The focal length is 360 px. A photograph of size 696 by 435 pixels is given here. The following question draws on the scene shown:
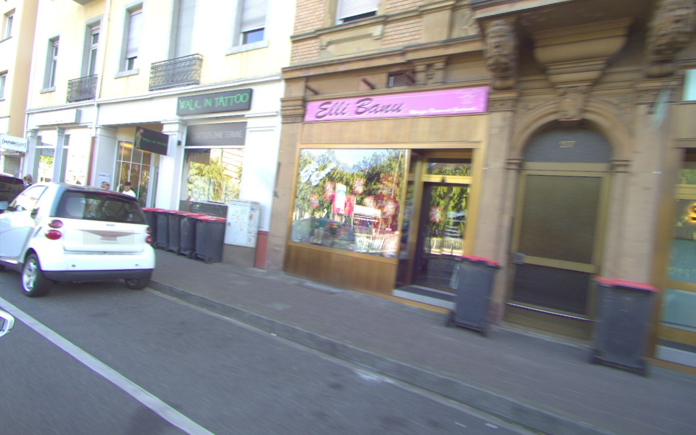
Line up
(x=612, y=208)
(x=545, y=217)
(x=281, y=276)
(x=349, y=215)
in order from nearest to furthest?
(x=612, y=208), (x=545, y=217), (x=349, y=215), (x=281, y=276)

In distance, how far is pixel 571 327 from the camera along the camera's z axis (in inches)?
216

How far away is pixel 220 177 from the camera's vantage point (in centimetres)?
1375

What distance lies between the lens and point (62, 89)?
14.8 metres

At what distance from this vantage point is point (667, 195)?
4.69 meters

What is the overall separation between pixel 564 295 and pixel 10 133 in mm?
24491

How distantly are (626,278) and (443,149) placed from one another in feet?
10.7

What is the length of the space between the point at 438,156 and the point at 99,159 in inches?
492

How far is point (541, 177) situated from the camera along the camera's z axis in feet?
19.0

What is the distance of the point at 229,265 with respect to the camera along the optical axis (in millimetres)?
8509

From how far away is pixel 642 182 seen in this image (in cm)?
482

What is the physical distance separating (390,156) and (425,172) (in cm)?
84

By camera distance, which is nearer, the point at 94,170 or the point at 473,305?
the point at 473,305

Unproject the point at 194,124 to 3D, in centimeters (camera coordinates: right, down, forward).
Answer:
(-453, -290, 1045)

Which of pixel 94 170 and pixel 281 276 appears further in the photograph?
pixel 94 170

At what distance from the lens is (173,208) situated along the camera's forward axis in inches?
419

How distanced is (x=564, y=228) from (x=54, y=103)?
1929cm

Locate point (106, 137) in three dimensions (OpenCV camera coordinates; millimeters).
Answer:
(-8944, -3185, 13130)

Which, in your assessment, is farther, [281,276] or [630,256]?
[281,276]

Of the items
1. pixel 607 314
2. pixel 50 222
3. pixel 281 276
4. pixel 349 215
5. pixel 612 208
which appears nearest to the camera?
pixel 607 314

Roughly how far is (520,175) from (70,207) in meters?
6.86

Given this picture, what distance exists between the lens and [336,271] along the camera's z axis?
7256 mm

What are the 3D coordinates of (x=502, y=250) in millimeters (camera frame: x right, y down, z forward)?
(2452, 359, 5753)
